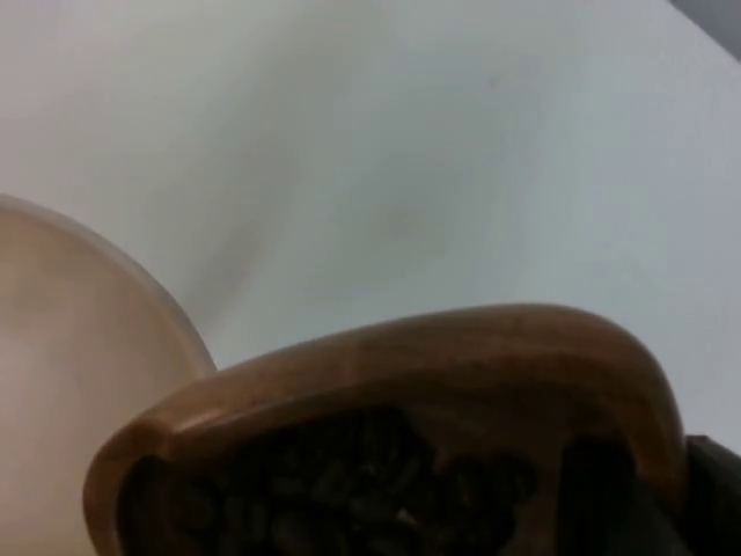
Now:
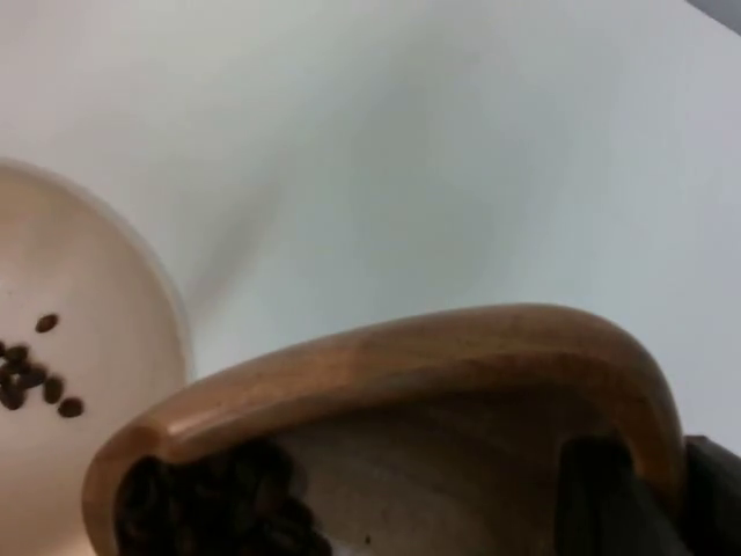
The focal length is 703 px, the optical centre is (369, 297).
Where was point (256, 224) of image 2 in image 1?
[251, 241]
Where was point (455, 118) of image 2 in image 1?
[476, 140]
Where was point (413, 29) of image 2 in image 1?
[437, 36]
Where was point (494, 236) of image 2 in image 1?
[509, 272]
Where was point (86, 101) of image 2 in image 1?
[59, 82]
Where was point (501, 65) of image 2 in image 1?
[528, 86]
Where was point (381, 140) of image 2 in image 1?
[395, 157]
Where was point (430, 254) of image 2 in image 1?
[440, 287]
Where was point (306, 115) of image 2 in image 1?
[314, 121]
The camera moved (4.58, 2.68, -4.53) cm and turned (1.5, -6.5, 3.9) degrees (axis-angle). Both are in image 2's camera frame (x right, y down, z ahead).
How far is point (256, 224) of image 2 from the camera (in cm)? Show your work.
In image 1: (251, 241)
Lens distortion: small
Without the rotation = (251, 241) rotated by (-1.5, 6.5, -3.9) degrees = (329, 265)
Parallax in x = 329 − 256 = 73 px
Pixels from centre = 329 − 369 = -40 px
Depth = (focal length × move right − pixels from centre × move ahead) ÷ parallax = (703 × 4.58 − (-40) × (-4.53)) ÷ 73 = (3219.74 − 181.2) ÷ 73 = 3038.54 ÷ 73 = 41.6 cm
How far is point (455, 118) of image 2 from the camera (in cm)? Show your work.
In image 1: (476, 140)
Lens distortion: small
Without the rotation = (476, 140) rotated by (-1.5, 6.5, -3.9) degrees = (548, 146)
Parallax in x = 548 − 455 = 93 px
Pixels from centre = 548 − 369 = 179 px
Depth = (focal length × move right − pixels from centre × move ahead) ÷ parallax = (703 × 4.58 − 179 × (-4.53)) ÷ 93 = (3219.74 − (-810.87)) ÷ 93 = 4030.61 ÷ 93 = 43.3 cm
